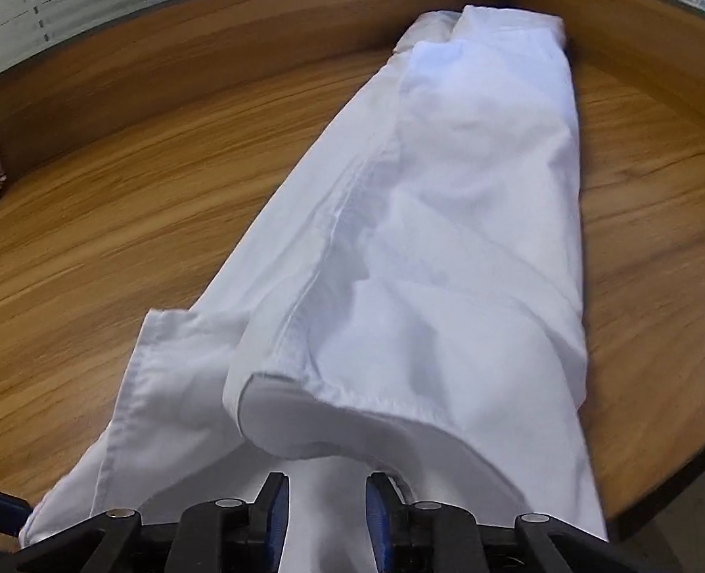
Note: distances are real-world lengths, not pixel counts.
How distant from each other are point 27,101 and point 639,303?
2.155 feet

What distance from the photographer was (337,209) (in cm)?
29.1

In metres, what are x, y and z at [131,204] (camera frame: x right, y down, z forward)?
(-0.194, -0.078, 0.404)

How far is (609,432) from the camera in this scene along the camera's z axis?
0.210 m

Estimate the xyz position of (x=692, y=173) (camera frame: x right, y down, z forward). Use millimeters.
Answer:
(326, -121, 385)

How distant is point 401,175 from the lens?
0.335 metres

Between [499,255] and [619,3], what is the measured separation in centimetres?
50.3

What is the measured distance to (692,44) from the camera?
0.426m

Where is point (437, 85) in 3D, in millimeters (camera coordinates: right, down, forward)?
(77, -182, 414)

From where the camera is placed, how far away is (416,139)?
0.370 meters

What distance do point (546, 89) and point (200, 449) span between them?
42.4cm

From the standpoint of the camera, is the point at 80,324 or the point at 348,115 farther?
the point at 348,115

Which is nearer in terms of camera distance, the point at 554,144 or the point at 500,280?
the point at 500,280

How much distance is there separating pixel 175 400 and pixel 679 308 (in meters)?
0.293

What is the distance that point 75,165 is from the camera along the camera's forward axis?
0.503m

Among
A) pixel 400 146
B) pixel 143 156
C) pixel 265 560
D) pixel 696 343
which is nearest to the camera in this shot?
pixel 265 560

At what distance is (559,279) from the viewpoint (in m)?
0.259

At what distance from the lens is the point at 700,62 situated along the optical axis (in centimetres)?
42.6

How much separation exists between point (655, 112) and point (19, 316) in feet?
2.221

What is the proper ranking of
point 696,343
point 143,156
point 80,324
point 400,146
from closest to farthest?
point 696,343 < point 80,324 < point 400,146 < point 143,156

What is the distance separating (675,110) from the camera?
489mm

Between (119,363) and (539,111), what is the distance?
0.377 meters

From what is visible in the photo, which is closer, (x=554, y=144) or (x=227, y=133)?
(x=554, y=144)
